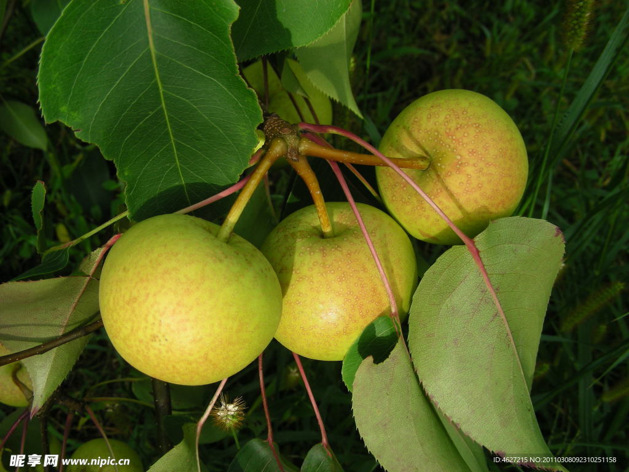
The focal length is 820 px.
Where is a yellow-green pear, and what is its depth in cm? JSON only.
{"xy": [188, 300], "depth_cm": 28.3}
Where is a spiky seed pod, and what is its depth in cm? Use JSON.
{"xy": [592, 305], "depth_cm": 41.8}
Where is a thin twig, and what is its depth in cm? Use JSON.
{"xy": [314, 404], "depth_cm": 35.4}
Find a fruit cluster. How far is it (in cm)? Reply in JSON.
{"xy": [297, 266], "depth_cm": 32.4}
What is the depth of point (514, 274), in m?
0.32
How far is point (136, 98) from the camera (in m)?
0.31
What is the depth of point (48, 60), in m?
0.30
